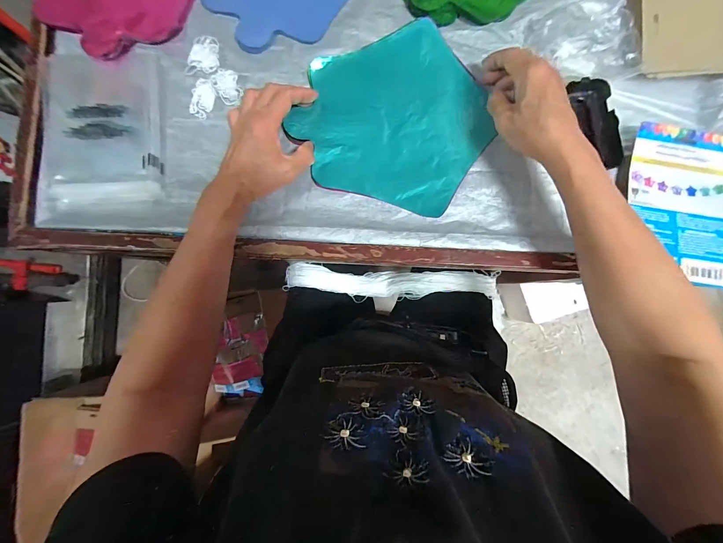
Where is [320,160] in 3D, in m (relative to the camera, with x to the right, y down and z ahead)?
(-0.052, -0.139, 0.388)

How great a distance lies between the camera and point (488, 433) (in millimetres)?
230

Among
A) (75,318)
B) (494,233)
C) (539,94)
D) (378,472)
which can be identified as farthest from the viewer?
(75,318)

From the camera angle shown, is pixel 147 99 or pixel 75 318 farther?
pixel 75 318

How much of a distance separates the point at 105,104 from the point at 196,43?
0.461ft

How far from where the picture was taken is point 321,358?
0.481 metres

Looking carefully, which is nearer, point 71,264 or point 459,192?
point 459,192

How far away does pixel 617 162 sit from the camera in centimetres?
36.3

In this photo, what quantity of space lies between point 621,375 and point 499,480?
0.192m

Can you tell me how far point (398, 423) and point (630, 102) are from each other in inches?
18.18

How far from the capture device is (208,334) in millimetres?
334

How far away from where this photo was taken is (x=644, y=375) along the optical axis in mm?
269

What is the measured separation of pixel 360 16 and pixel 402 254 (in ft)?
1.032

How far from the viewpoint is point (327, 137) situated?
393 millimetres

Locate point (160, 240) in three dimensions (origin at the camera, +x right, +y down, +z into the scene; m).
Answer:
(-0.240, -0.037, 0.370)

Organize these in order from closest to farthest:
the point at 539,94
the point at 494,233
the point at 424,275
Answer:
the point at 539,94 → the point at 494,233 → the point at 424,275

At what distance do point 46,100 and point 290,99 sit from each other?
12.51 inches

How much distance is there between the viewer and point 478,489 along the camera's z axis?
0.642 ft

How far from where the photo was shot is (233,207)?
32.7 centimetres

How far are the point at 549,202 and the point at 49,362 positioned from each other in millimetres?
1240

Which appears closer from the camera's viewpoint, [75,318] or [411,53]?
[411,53]

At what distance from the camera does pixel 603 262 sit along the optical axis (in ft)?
0.962

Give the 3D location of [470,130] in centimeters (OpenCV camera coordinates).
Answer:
(13.5, -17.5, 38.5)
